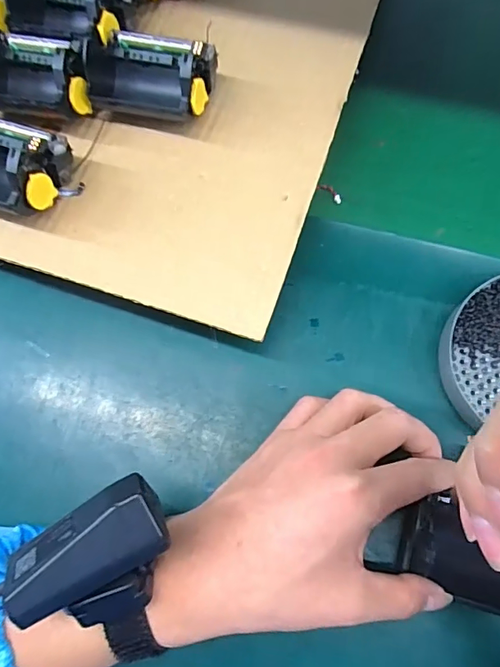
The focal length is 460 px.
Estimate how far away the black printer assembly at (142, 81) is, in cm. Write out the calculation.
Edges: (83, 64), (215, 82)
Physical size ≈ 8.1 cm
Apparent size = sqrt((215 - 83)^2 + (82 - 64)^2) = 133 px
Distance = focal length * physical size / apparent size = 460 * 8.1 / 133 = 28.0 cm
